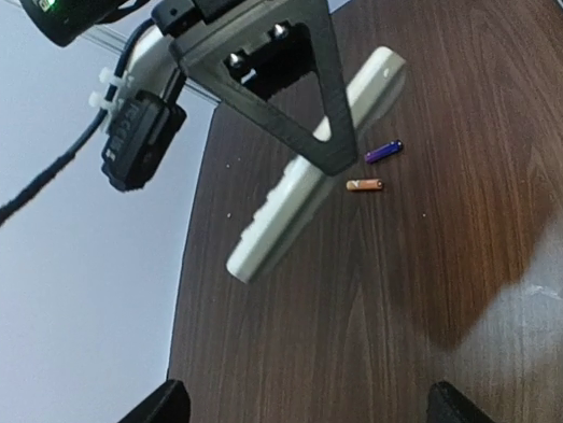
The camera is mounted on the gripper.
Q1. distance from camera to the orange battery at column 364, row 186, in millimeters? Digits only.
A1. 366

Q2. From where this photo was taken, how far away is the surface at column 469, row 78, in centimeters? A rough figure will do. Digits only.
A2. 31

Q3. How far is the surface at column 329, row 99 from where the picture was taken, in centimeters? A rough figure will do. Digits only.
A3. 14

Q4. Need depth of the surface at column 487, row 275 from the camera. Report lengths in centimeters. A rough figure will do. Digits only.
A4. 24

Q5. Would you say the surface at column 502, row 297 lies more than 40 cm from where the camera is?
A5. No.

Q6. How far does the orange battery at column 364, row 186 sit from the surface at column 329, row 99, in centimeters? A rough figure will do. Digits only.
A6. 23

